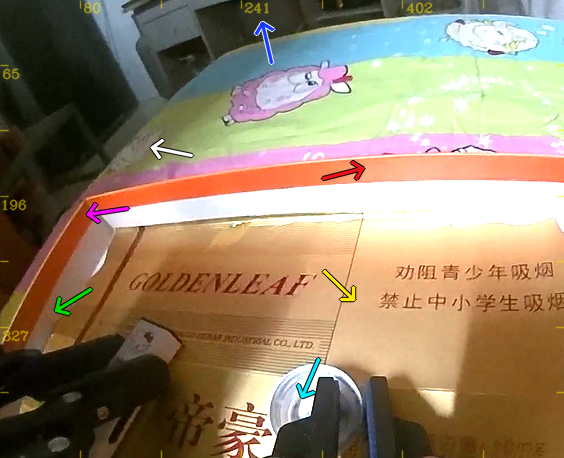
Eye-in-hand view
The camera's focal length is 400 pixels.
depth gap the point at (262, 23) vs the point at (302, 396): 1.599 m
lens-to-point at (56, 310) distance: 0.221 m
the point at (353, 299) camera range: 0.154 m
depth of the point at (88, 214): 0.253 m
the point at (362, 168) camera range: 0.170 m
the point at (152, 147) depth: 0.355 m
